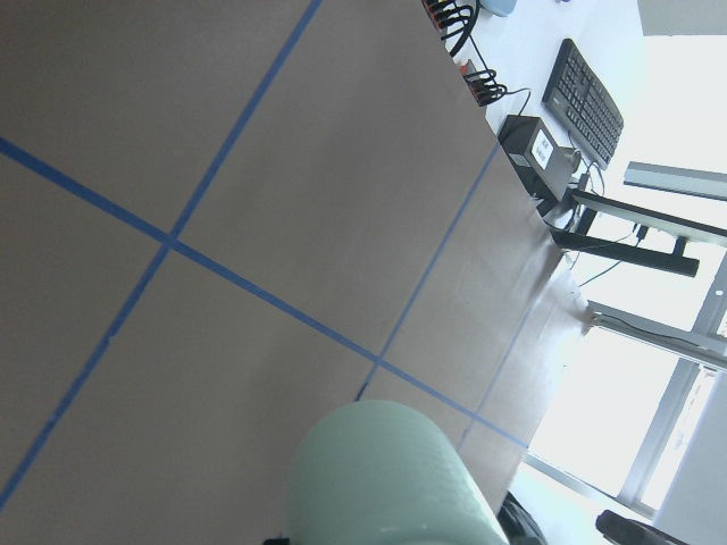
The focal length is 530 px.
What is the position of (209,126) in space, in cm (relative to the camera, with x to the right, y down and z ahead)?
(-14.3, -13.8, 48.9)

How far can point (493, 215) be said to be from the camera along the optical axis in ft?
2.932

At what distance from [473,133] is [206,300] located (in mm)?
470

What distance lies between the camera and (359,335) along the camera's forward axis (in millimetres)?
733

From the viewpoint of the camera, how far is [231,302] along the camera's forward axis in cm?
56.4

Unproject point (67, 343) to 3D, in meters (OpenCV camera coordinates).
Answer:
(-0.255, 0.059, 0.454)

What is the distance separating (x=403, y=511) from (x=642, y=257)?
3.981 ft

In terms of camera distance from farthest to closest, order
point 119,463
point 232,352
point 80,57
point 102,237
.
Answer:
point 232,352 → point 119,463 → point 102,237 → point 80,57

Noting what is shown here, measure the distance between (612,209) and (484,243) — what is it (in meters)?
0.302

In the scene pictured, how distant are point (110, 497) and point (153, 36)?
0.439 metres

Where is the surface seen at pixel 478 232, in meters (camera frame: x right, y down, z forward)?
(0.192, -0.071, 0.877)

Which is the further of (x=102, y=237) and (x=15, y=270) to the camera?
(x=102, y=237)

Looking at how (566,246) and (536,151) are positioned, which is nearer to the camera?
(536,151)

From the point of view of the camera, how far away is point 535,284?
109.7cm

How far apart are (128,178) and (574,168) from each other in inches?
38.56

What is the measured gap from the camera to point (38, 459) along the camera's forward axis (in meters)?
0.464

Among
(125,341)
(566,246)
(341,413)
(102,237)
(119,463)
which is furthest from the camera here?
(566,246)

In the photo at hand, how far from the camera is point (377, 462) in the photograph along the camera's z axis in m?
0.139

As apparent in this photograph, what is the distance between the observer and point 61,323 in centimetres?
44.6

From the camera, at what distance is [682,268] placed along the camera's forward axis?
1119mm

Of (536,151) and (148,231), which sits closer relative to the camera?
(148,231)

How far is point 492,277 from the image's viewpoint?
37.58 inches

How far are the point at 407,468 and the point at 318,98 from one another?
497 mm
